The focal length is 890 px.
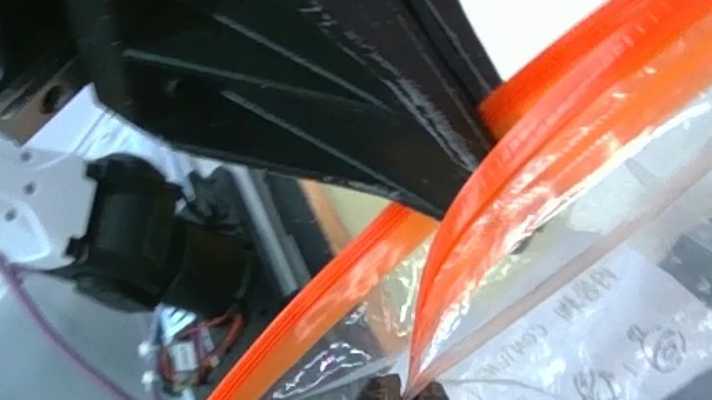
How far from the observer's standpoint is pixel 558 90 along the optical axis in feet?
0.468

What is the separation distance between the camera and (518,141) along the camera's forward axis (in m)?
0.147

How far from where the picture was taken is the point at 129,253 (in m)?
0.545

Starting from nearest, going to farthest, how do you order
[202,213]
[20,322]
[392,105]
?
[392,105] < [202,213] < [20,322]

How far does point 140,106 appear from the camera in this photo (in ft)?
0.568

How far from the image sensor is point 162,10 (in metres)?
0.161

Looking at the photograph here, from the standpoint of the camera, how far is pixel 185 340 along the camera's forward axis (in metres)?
0.669

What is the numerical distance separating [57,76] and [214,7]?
0.108 ft

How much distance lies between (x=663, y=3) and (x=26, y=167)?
0.435 meters

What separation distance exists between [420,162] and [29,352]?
76.8cm

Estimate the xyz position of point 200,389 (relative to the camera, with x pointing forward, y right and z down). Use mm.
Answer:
(634, -111, 137)

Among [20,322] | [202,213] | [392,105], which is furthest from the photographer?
[20,322]

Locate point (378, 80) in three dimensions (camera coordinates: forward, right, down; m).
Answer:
(0.152, 0.004, -0.020)

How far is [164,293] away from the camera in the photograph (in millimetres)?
593

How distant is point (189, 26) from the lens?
162mm

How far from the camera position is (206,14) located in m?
0.163

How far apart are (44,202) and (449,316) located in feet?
1.380

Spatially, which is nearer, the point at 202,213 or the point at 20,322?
the point at 202,213

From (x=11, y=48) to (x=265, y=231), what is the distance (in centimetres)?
48.9

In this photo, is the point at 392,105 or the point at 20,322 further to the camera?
the point at 20,322

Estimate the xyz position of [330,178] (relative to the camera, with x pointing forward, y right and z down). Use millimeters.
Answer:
(176, -5, -4)
